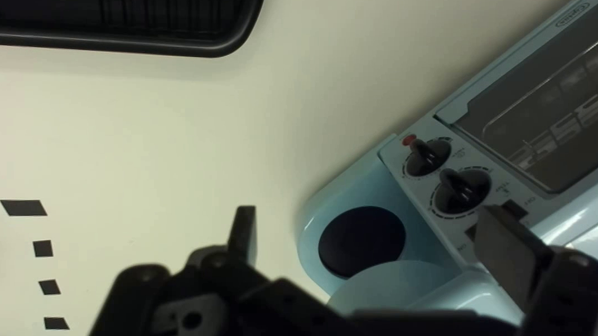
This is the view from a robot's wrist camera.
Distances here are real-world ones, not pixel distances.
[INFO] Euclidean pixel <346, 246>–pixel <539, 185>: 19 cm
[INFO] farther of pixel <539, 185> and pixel <1, 126>: Pixel <1, 126>
[INFO] depth of pixel <153, 273>: 11 cm
[INFO] closer to viewer pixel <63, 59> vs pixel <129, 184>: Pixel <63, 59>
[INFO] Euclidean distance pixel <129, 184> to pixel <1, 126>: 12 cm
[INFO] pixel <22, 173> range from camera: 37 cm
